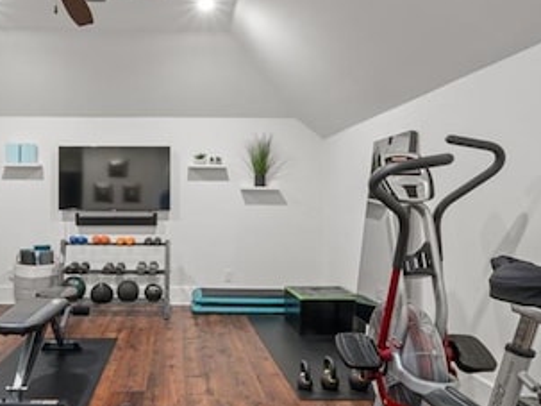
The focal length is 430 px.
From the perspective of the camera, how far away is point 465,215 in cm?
306

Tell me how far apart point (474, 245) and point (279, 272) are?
292cm

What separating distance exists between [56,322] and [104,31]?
2979 mm

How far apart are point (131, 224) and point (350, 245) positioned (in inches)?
101

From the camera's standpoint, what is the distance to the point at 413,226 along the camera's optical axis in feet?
7.92

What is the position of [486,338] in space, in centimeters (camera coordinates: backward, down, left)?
(-286, 79, -118)

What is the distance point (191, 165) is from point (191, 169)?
0.07m

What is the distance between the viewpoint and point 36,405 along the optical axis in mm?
2325

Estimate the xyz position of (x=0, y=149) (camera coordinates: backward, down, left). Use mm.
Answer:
(-4712, -674, 3384)

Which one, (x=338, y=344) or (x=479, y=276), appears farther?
(x=479, y=276)

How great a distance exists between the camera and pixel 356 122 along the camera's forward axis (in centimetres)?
474

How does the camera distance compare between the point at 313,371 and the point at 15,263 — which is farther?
the point at 15,263

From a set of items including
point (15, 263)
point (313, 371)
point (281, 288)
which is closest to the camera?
point (313, 371)

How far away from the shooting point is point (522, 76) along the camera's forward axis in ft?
8.72

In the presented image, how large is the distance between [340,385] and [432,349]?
1.23m

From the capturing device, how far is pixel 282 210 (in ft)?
18.3

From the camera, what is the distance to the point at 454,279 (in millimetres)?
3167

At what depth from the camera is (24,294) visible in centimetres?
435

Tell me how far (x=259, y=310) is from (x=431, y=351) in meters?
3.05

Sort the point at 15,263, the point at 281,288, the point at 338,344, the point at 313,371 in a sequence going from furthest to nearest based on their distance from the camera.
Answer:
the point at 281,288
the point at 15,263
the point at 313,371
the point at 338,344

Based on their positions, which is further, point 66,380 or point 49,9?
point 49,9

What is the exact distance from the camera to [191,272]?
209 inches

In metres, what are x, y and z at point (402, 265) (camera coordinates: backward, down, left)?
(-2.27, 0.30, -0.59)
